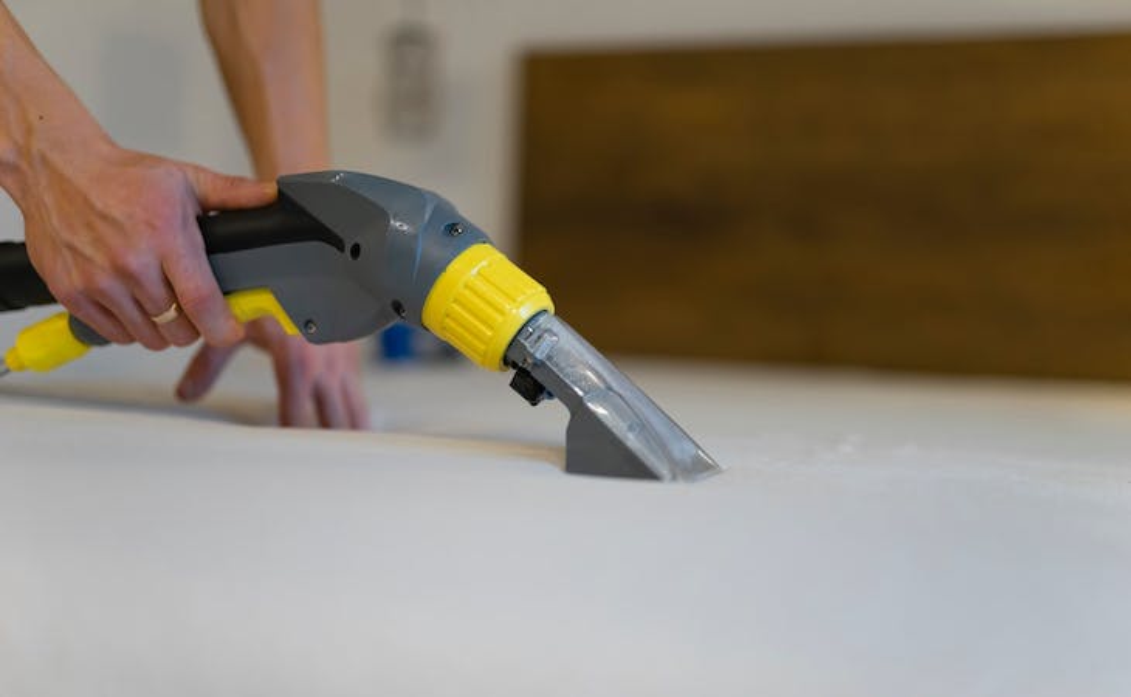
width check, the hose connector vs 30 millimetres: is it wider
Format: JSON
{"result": true}

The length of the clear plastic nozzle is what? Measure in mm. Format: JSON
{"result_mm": 126}

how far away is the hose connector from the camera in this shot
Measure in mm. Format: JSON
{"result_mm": 1092}

